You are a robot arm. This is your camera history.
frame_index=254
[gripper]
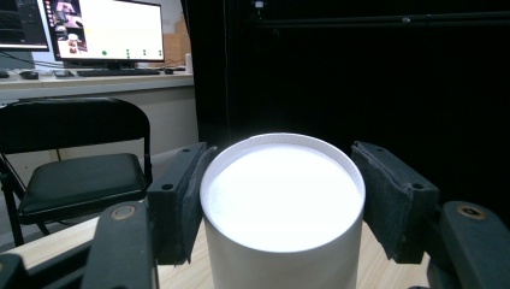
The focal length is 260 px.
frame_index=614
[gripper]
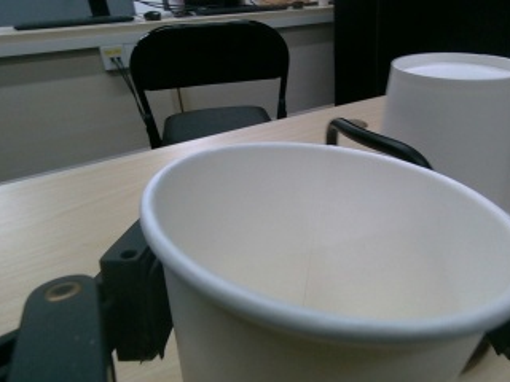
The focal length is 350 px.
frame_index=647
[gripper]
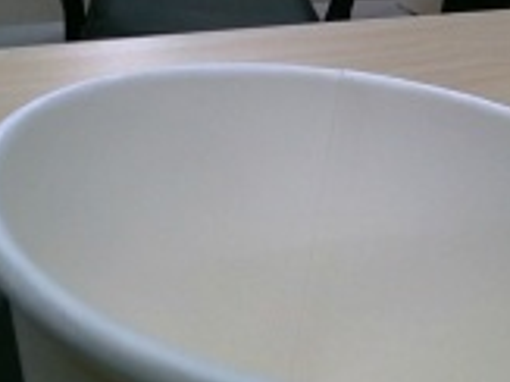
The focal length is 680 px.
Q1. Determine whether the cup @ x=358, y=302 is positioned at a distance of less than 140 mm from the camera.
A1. Yes

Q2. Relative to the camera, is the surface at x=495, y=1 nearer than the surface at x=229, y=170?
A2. No

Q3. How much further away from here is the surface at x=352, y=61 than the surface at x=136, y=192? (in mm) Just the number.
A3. 313

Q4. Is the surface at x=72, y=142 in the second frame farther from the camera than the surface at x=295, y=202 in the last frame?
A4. Yes

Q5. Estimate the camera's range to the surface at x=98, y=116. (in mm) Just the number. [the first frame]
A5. 814

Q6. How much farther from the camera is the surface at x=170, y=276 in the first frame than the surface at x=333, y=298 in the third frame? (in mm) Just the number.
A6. 231

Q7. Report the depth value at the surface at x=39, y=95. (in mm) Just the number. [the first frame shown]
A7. 1129

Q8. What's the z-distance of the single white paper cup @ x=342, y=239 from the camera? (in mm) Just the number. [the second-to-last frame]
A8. 99

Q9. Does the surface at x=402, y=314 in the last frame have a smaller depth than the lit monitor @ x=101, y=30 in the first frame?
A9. Yes

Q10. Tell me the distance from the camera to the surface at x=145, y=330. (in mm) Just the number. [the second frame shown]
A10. 74

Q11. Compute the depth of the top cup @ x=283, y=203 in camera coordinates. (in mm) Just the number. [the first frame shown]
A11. 84

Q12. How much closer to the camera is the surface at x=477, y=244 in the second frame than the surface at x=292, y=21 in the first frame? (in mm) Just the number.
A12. 1129

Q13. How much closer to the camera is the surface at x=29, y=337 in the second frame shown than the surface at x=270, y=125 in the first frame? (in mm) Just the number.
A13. 1396

